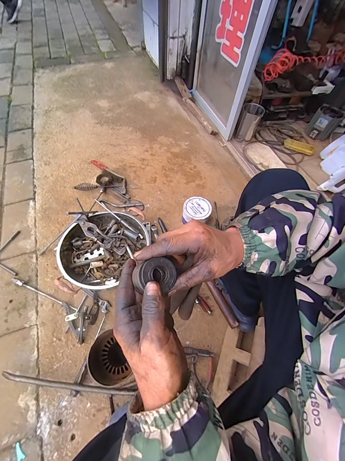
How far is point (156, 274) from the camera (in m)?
0.241
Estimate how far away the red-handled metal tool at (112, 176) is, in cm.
102.4
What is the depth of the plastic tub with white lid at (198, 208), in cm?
87.1
